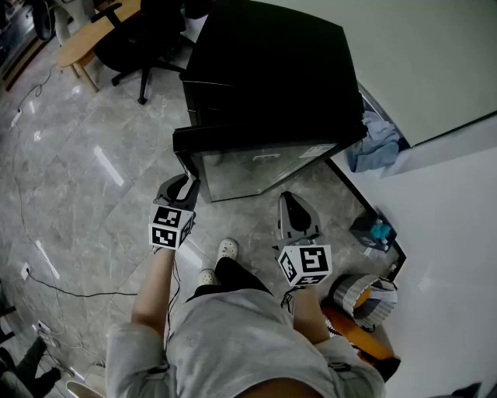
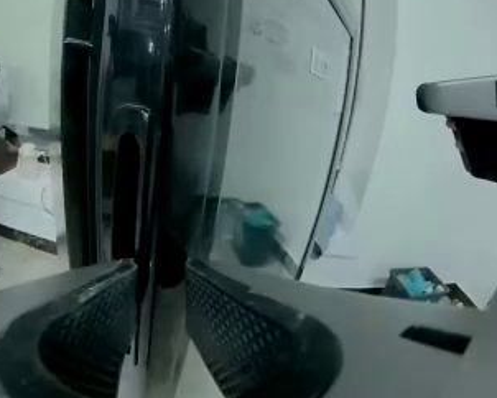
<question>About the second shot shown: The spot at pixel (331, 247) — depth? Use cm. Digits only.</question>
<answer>112.2</answer>
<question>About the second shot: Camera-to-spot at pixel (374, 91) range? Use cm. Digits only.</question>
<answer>97.7</answer>
